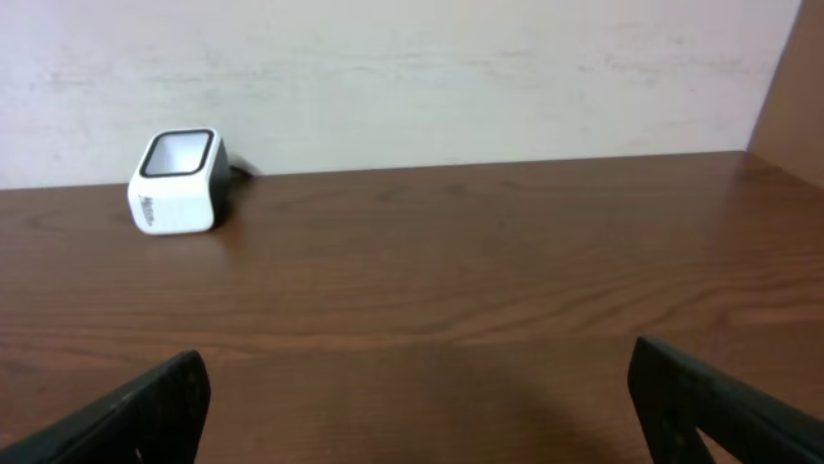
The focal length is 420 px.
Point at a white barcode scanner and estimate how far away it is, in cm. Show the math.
Pixel: (178, 186)
Edges: (129, 185), (229, 177)
Size in pixels = √((229 − 129)² + (185 − 177)²) = 100 px
True size ≈ 10.6 cm
Distance from the camera = focal length × true size ÷ size in pixels = 420 × 10.6 ÷ 100 = 44.5 cm
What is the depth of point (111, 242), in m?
0.45
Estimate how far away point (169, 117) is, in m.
0.55
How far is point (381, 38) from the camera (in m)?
0.51
